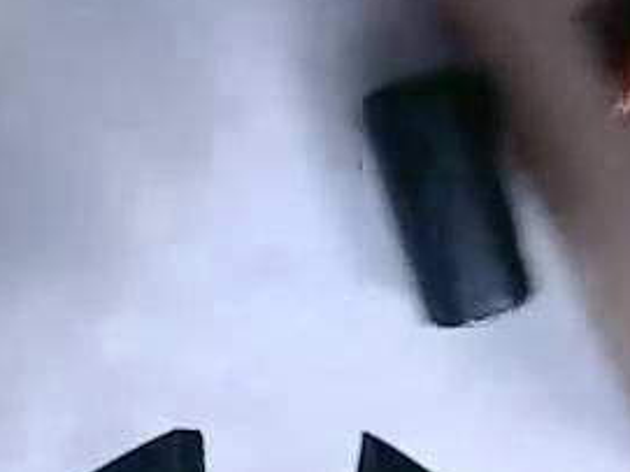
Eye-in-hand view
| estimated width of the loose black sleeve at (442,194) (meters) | 0.016 |
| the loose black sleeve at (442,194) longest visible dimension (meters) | 0.036 |
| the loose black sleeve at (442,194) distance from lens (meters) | 0.144 |
